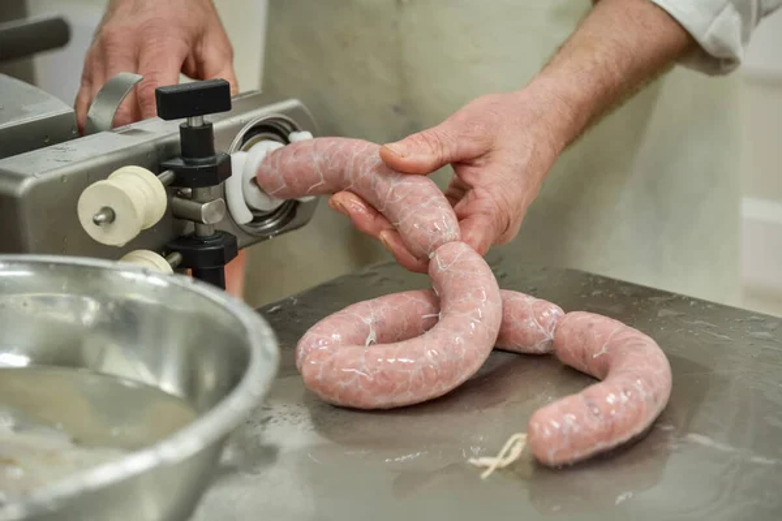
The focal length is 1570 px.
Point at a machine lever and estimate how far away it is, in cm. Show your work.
Pixel: (200, 176)
Edges: (192, 82), (210, 283)
Size in pixels = sqrt((210 - 192)**2 + (283 - 82)**2) = 202 px
Real size ~ 13.0 cm
Depth = focal length * real size / size in pixels = 1570 * 13.0 / 202 = 101.0 cm
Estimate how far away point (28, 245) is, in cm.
94.9
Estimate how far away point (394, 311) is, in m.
1.046
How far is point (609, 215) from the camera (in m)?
1.382
